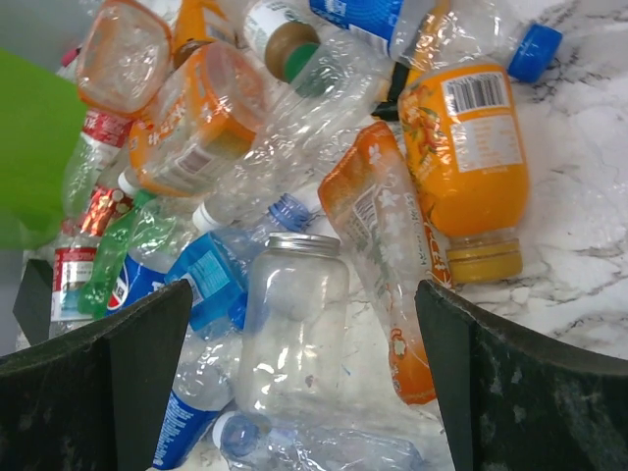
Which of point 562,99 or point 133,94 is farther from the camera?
point 133,94

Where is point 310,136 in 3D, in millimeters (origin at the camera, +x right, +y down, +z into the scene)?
(-5, -84, 317)

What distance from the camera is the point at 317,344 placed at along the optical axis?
28.5cm

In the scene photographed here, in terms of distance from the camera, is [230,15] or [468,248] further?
[230,15]

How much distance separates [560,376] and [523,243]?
7.66 inches

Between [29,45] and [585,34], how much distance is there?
33.94 inches

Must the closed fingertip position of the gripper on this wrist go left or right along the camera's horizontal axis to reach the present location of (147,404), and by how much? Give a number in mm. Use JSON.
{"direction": "left", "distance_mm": 44}

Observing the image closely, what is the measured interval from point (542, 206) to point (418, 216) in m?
0.08

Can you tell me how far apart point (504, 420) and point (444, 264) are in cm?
15.3

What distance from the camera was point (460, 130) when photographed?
0.20 meters

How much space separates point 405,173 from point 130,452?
0.19m

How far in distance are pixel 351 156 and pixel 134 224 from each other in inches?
9.58

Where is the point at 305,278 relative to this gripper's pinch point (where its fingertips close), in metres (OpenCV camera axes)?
(-0.002, 0.008, 0.122)

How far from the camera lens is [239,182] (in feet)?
1.12

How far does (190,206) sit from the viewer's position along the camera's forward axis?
0.39 m

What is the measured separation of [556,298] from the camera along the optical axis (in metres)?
0.22

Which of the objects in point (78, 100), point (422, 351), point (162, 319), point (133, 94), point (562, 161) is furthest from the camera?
point (78, 100)

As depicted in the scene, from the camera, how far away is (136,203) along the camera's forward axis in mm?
421

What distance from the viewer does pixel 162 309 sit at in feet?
0.40

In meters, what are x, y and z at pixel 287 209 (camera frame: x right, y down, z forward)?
(-0.024, -0.024, 0.322)

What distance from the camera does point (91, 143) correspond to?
49.4 cm

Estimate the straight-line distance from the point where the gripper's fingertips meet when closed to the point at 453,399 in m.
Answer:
0.07

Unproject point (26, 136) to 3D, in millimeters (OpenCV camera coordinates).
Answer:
(-400, -140, 523)

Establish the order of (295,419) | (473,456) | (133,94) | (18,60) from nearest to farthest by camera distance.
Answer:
(473,456)
(295,419)
(133,94)
(18,60)

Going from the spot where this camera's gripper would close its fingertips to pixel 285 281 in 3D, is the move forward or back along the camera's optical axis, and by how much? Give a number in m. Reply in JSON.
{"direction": "forward", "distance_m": 0.115}

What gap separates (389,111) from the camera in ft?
0.93

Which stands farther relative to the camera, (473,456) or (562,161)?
(562,161)
